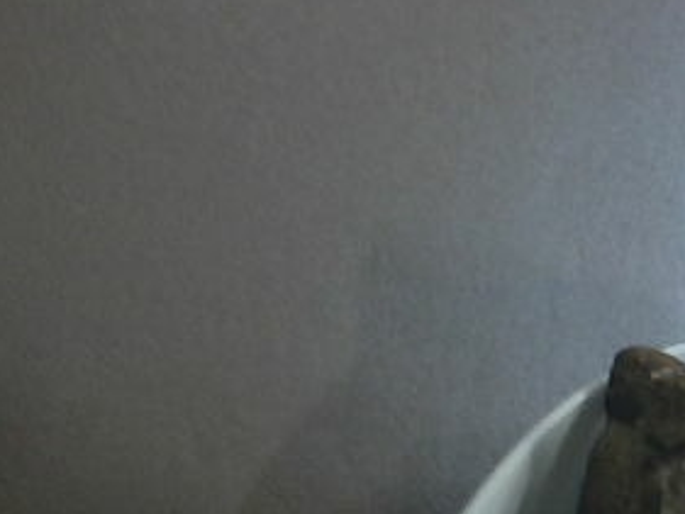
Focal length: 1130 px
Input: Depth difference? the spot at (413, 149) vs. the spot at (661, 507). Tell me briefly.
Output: 5.3 cm behind.
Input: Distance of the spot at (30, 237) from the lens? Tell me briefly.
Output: It's 18.7 cm away.
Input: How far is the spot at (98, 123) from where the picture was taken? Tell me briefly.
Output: The spot at (98, 123) sits about 19.6 cm away.
